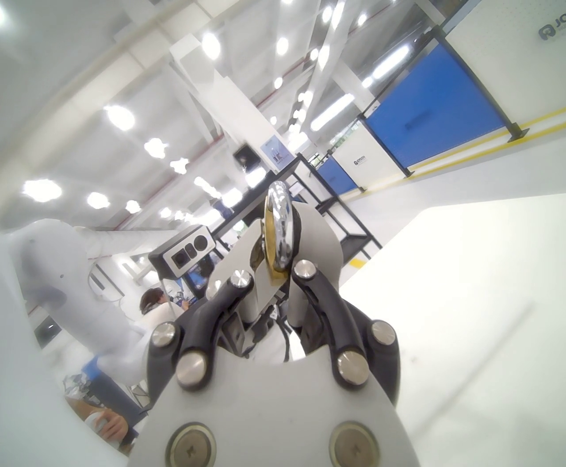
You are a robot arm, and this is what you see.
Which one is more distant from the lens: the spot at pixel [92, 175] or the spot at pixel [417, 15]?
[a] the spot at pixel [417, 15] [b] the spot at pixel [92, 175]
a
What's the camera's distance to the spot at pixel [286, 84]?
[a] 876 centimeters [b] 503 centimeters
b
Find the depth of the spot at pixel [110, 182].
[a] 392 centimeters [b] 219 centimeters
a
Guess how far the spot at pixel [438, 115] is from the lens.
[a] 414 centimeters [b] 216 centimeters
b
